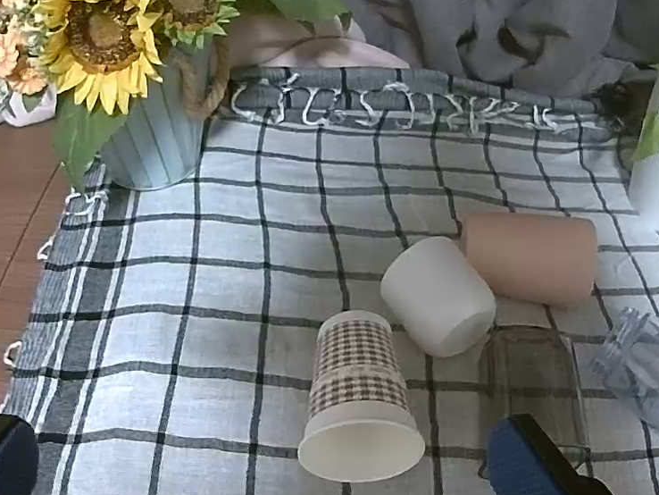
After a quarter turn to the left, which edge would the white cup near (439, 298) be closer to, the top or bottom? top
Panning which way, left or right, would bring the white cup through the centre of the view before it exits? right
